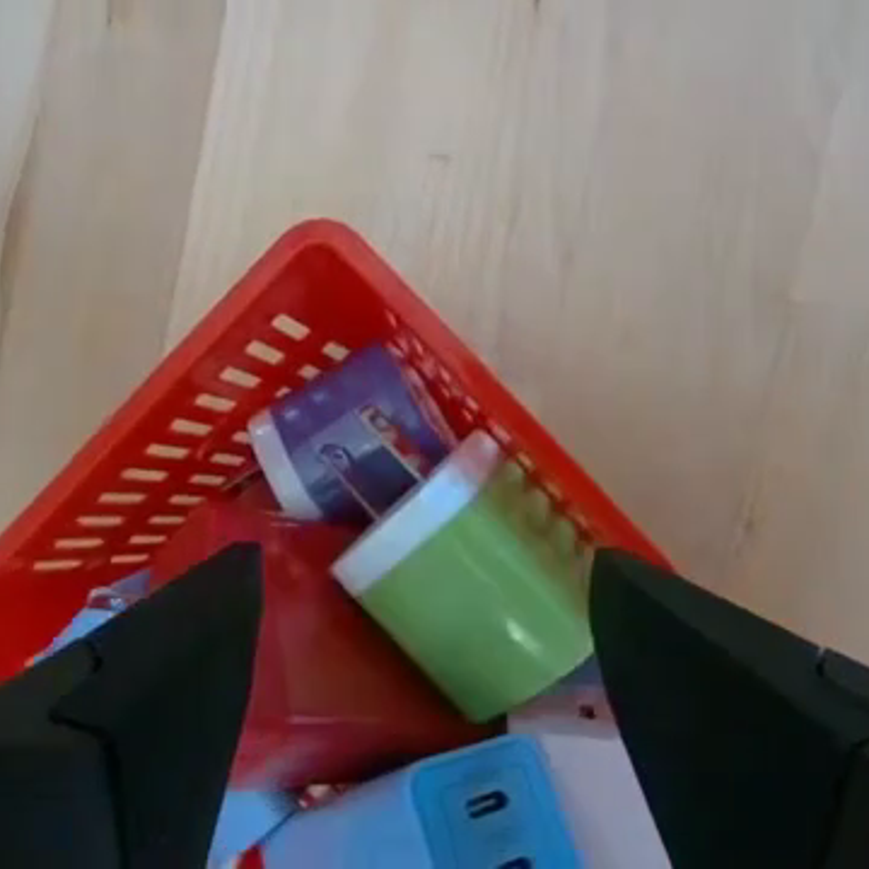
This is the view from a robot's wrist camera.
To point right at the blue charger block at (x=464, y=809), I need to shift 9 millimeters to the right and 48 millimeters down.
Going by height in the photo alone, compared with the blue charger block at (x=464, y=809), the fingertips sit higher.
